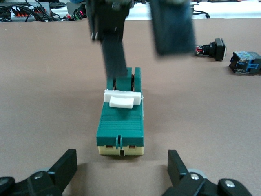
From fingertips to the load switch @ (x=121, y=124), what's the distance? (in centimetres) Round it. roughly 4 cm
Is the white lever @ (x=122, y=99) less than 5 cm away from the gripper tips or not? no
